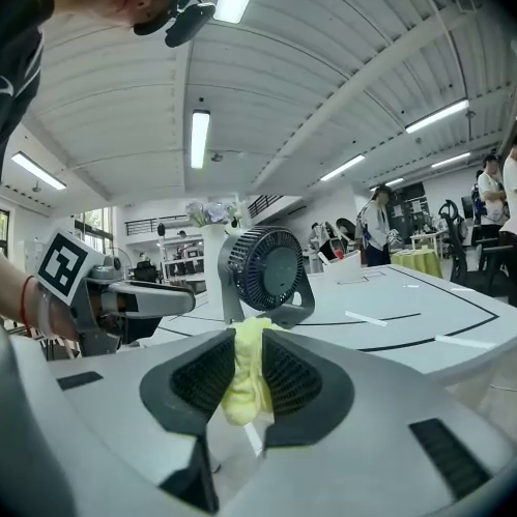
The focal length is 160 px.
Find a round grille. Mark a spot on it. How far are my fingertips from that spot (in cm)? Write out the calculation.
Where the fingertips would meet: at (239, 326), depth: about 10.7 cm
Round grille: at (264, 261), depth: about 23.6 cm
Ahead = object depth - fingertip depth = 23.6 - 10.7 = 12.9 cm
Right of the fingertips: about 3.1 cm
Down from the fingertips: about -4.0 cm
Total distance = sqrt(ahead^2 + right^2 + down^2) = sqrt(12.9^2 + 3.1^2 + (-4.0)^2) = 13.9 cm
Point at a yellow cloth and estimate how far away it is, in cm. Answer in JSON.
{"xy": [247, 398], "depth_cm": 8.7}
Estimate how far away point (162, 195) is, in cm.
333.4
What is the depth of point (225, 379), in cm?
8.7
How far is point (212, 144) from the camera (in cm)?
233.9
